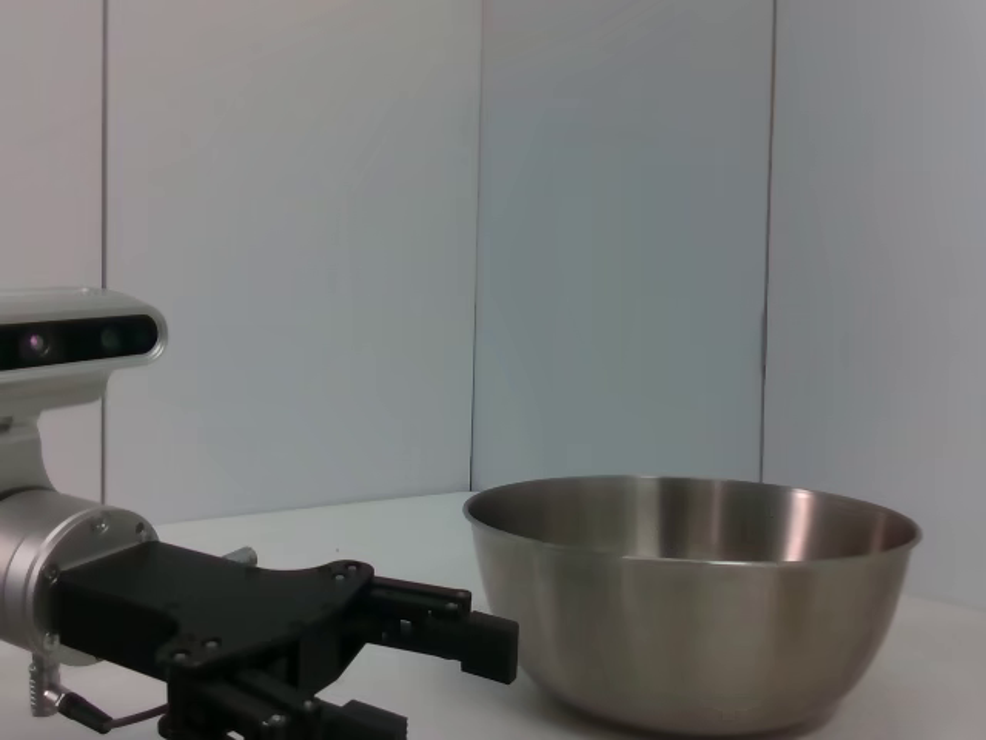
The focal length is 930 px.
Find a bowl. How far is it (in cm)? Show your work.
Pixel: (694, 603)
Edge pixels: (487, 596), (892, 617)
Span in pixels = sqrt((892 - 487)^2 + (617 - 596)^2) = 406 px
Real span: about 18.0 cm
Distance = focal length * real span / span in pixels = 930 * 18.0 / 406 = 41.2 cm
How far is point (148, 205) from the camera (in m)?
0.83
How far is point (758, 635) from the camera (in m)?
0.38
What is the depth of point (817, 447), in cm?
73.5
